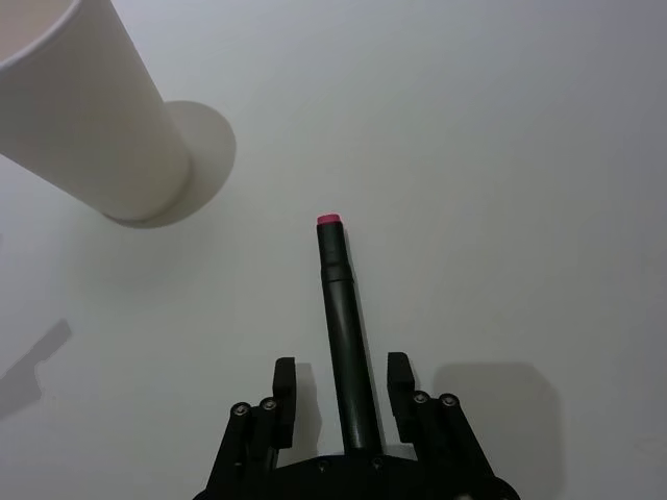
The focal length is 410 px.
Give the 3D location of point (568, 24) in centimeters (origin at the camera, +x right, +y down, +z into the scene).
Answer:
(15.6, -14.9, 26.8)

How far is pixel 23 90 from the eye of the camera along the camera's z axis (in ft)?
0.442

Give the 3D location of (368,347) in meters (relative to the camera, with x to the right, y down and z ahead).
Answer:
(0.018, 0.048, 0.202)

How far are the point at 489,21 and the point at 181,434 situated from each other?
0.314 metres

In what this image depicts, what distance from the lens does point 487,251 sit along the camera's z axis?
216 millimetres

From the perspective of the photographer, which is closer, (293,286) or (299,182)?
(293,286)

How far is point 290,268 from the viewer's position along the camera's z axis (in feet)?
0.731

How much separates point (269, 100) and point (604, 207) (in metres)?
0.208

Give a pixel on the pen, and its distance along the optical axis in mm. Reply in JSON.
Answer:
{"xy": [344, 324], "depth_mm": 188}

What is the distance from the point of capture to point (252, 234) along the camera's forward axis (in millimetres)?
233

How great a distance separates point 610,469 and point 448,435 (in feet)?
0.290

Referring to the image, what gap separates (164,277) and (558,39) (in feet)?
0.944

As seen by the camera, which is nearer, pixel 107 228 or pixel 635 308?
pixel 635 308

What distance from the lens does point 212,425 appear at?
0.631 ft

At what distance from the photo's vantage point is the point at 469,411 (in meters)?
0.185

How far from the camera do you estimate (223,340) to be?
8.31 inches

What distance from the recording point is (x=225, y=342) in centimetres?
21.1
